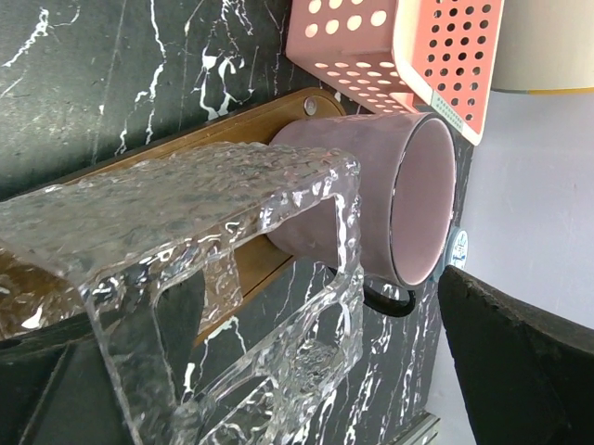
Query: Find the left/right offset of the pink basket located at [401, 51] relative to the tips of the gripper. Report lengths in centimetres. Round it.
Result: 4 cm right.
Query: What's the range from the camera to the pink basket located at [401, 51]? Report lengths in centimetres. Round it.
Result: 21 cm.
